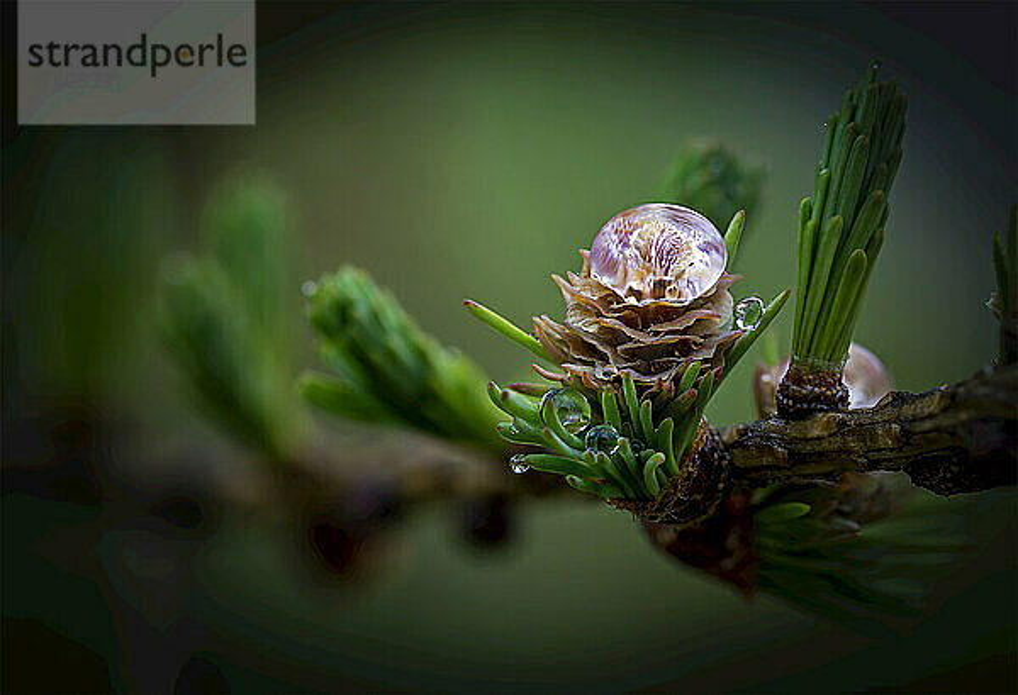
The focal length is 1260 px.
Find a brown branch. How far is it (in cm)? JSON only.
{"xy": [894, 438], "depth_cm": 5.6}
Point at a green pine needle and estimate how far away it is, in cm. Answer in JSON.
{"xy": [847, 216], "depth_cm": 5.8}
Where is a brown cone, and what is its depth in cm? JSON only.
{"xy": [635, 333], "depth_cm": 5.8}
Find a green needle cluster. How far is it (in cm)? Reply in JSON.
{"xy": [611, 419], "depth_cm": 5.7}
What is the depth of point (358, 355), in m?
0.077
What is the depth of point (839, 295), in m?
0.059
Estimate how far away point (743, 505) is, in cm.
6.8
